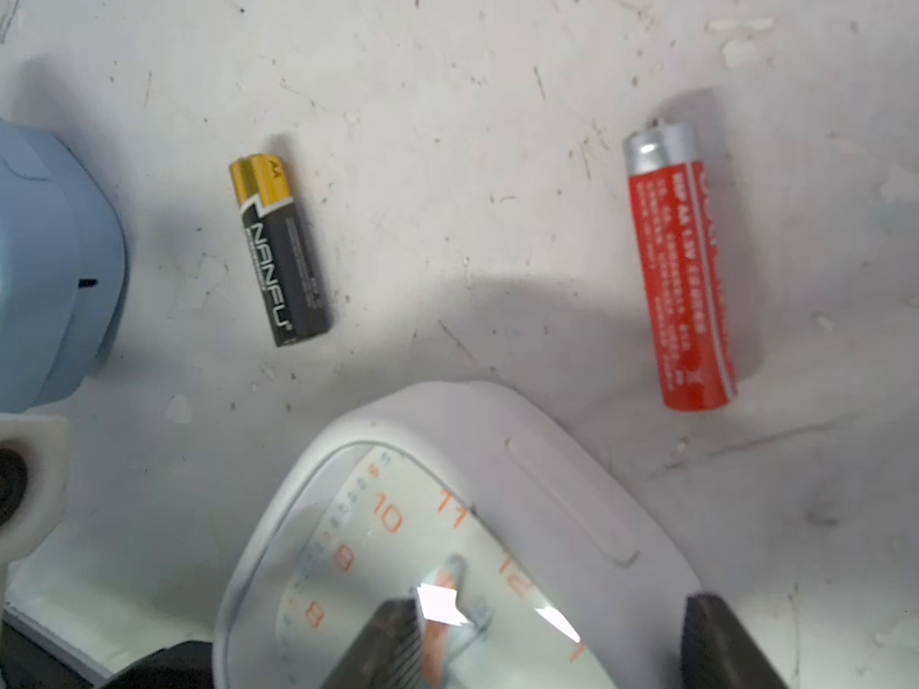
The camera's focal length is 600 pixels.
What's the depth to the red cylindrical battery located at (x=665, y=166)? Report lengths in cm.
10.4 centimeters

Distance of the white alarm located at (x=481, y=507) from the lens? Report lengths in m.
0.101 meters

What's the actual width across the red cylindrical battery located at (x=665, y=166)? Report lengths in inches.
0.5 inches

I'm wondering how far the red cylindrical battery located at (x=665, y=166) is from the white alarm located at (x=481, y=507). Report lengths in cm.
6.3 centimeters

